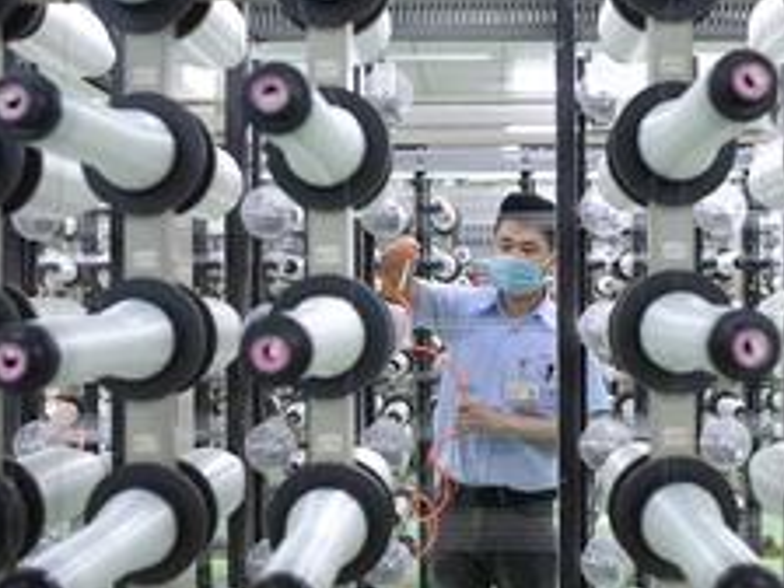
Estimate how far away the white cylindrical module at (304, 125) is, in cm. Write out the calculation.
Edges: (246, 79), (356, 172)
Actual size ≈ 17.8 cm
Size in pixels = √((356 − 246)² + (172 − 79)²) = 144 px
Focal length ≈ 930 px
Depth = focal length × actual size ÷ size in pixels = 930 × 17.8 ÷ 144 = 115.0 cm
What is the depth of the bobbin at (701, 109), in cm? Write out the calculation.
Edges: (649, 170), (767, 57)
Actual size ≈ 20.1 cm
Size in pixels = √((767 − 649)² + (170 − 57)²) = 163 px
Depth = focal length × actual size ÷ size in pixels = 930 × 20.1 ÷ 163 = 114.7 cm
